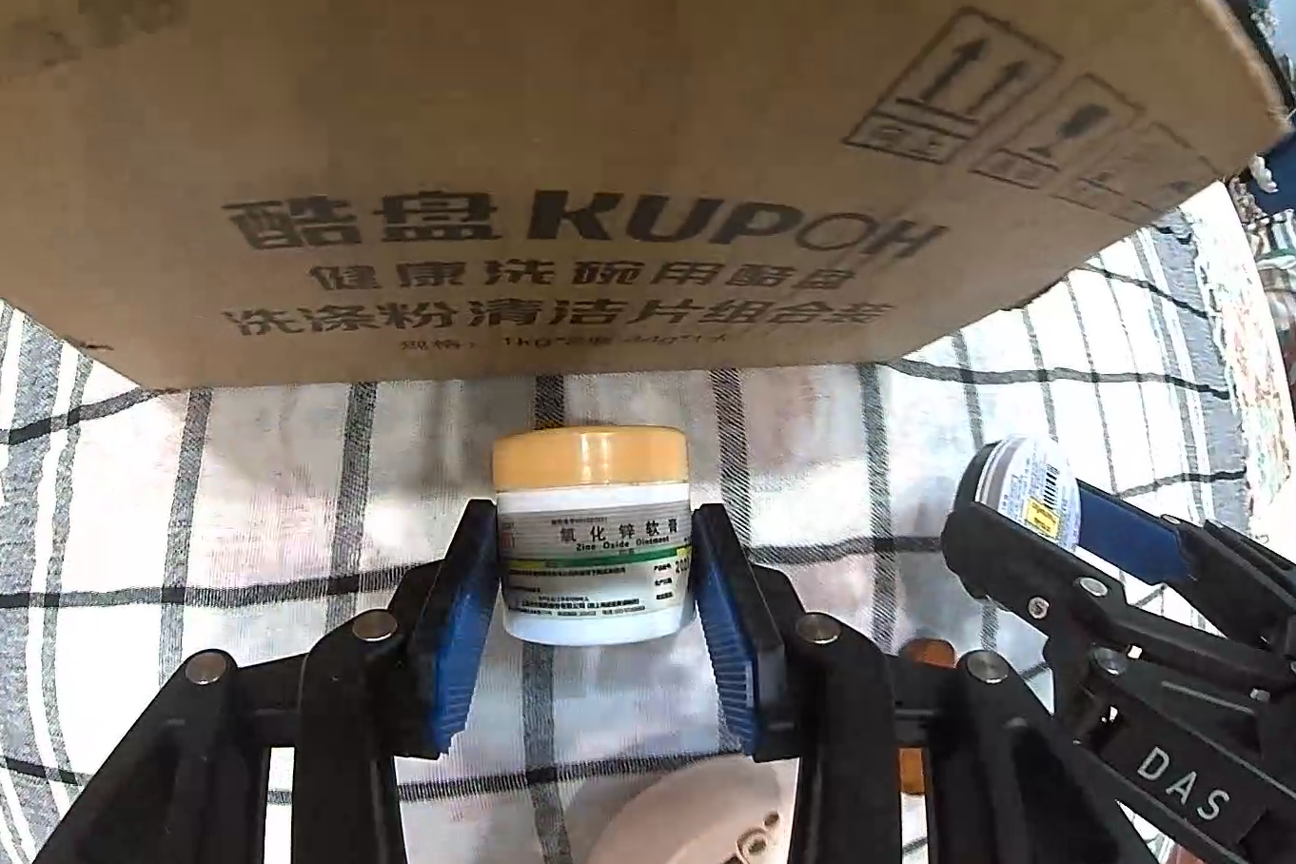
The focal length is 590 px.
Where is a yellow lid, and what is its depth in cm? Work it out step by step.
Pixel: (578, 453)
Edge pixels: (493, 461), (686, 450)
Apparent span = √((686 - 493)² + (461 - 450)²) = 193 px
Physical span ≈ 3.8 cm
Depth = focal length × physical span / apparent span = 590 × 3.8 / 193 = 11.6 cm
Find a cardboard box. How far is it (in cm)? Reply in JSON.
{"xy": [265, 53], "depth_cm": 3.8}
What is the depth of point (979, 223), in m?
0.077
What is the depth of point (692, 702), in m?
0.139
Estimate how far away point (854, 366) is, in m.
0.176
